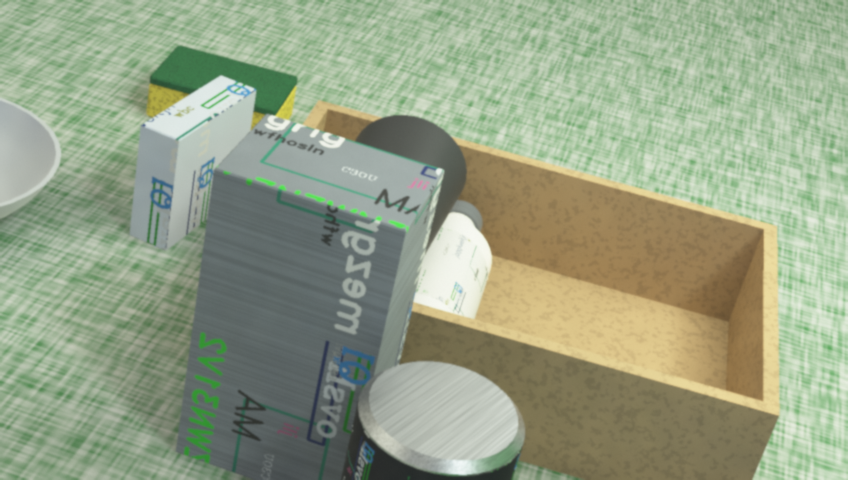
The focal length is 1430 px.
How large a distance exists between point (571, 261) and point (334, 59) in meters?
0.317

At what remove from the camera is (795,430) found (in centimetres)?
84.4

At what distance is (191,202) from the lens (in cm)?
87.9

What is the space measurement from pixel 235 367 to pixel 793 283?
1.508 ft

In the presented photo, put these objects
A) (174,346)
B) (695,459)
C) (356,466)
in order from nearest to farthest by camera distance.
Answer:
1. (356,466)
2. (695,459)
3. (174,346)

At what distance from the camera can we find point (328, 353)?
667 millimetres

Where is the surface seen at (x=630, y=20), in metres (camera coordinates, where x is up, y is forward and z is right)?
(0.206, 1.339, 0.193)

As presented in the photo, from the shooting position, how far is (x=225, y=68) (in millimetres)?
1023

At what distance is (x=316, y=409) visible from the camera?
685 mm

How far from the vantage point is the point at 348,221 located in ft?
2.066

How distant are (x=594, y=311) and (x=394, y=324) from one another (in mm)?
257

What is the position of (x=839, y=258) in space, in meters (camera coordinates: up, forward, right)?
(-0.013, 1.031, 0.300)

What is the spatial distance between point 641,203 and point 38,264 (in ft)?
1.209

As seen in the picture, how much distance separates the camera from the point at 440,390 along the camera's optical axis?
62.9 cm

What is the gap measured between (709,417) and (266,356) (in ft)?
0.756

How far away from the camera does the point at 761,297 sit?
825 millimetres

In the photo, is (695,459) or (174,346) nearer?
(695,459)

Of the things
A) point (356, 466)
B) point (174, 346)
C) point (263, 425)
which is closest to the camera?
point (356, 466)

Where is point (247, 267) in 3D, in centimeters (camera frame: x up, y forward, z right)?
(-1.3, 65.7, -8.1)

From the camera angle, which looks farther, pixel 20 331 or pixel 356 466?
pixel 20 331

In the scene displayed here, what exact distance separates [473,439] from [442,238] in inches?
9.59

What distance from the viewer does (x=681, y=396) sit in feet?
2.395
